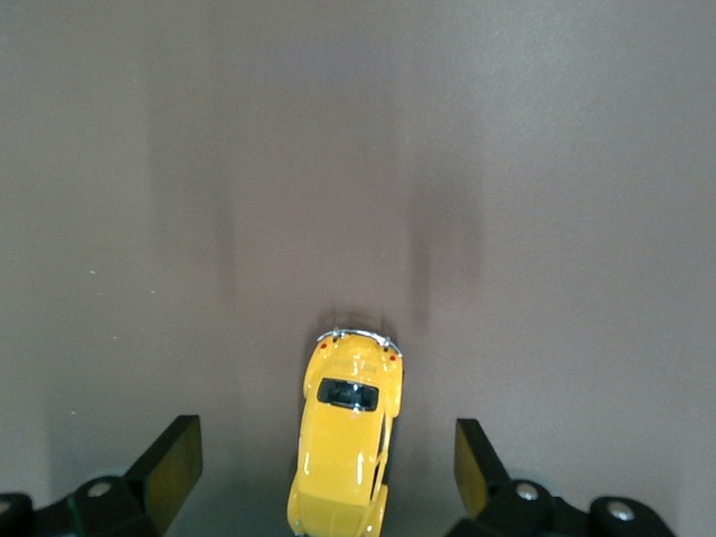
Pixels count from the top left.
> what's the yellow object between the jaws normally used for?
It's a toy car, normally used for play or display.
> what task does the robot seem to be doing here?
picking up a toy car
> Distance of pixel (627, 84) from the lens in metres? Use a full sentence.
From the viewpoint of this photo, pixel (627, 84) is 0.180 m away.
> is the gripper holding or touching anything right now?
No, the jaws are open and not touching anything.
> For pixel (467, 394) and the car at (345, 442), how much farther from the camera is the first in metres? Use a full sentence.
The depth of pixel (467, 394) exceeds that of the car at (345, 442) by 0.027 m.
